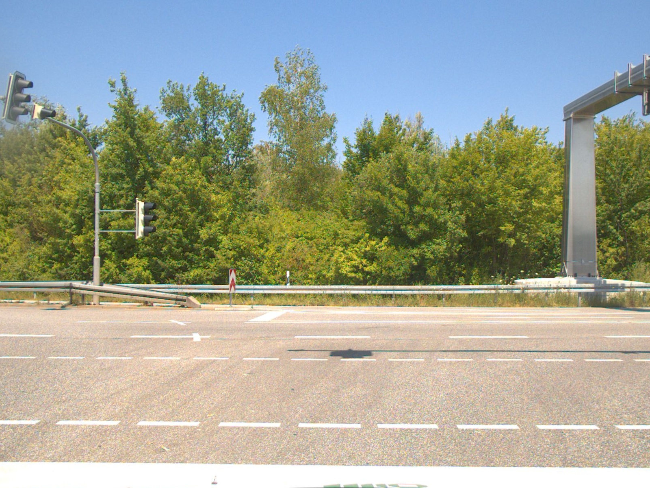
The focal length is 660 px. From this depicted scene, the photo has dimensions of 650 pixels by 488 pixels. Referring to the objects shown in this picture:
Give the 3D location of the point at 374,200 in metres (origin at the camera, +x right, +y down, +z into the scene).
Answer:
(2.10, -1.77, 27.81)

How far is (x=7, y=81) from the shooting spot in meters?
18.8

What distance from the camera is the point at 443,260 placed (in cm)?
2849

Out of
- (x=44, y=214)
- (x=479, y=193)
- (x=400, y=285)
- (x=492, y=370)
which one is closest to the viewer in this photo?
(x=492, y=370)

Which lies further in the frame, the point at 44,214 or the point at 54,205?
the point at 54,205

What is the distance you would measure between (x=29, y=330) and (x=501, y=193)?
787 inches

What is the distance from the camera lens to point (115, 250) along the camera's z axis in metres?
32.5

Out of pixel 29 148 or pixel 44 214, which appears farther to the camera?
pixel 29 148

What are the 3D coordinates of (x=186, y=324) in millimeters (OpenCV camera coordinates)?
(-3192, 1759, 15181)

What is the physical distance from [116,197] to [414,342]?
981 inches

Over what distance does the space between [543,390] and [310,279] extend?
22658 millimetres

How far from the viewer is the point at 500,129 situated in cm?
3001

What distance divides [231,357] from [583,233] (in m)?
22.0

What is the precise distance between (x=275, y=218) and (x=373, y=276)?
7.64m

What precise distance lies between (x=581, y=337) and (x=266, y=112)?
32.1 meters

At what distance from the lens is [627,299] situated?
25756mm

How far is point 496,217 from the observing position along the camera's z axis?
28.2 metres

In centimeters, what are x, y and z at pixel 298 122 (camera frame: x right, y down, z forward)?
(-161, -717, 4058)

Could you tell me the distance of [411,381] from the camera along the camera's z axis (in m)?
7.53

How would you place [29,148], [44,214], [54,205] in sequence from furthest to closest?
1. [29,148]
2. [54,205]
3. [44,214]

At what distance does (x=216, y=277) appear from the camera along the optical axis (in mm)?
29718

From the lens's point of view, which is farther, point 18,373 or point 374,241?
point 374,241

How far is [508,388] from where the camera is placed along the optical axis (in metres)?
7.05
